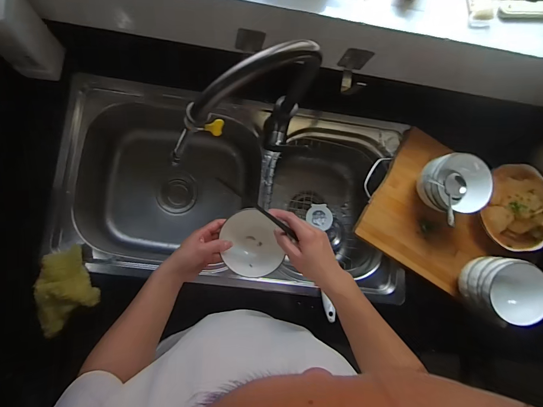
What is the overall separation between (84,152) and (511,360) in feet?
5.067

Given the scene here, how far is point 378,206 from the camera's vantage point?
74.2 cm

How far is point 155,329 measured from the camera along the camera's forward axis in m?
0.480

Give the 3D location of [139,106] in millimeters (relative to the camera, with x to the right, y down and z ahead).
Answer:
(-352, -256, 823)

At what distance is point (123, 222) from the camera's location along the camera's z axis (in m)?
0.826

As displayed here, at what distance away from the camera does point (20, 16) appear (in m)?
0.489

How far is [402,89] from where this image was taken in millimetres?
922

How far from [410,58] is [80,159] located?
1.269 metres

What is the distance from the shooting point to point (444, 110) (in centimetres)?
89.9

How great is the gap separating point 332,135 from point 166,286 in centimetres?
53.4

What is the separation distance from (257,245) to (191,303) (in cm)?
25.5

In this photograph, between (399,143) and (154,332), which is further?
(399,143)

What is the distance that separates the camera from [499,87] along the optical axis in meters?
1.173

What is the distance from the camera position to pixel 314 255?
0.496m

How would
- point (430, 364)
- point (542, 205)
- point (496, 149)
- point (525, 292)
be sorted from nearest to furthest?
point (525, 292) < point (542, 205) < point (496, 149) < point (430, 364)

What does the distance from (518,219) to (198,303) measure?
730 millimetres

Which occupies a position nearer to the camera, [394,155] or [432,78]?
[394,155]

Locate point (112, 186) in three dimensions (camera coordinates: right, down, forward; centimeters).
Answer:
(-42.5, -4.6, 81.7)

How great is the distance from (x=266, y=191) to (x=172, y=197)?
412 millimetres

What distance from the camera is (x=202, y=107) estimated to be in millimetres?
400

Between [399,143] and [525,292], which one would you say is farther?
[399,143]

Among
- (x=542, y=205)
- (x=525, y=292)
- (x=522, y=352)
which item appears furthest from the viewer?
(x=522, y=352)

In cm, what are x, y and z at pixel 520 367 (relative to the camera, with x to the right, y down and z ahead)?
(86.5, 57.6, 122.4)
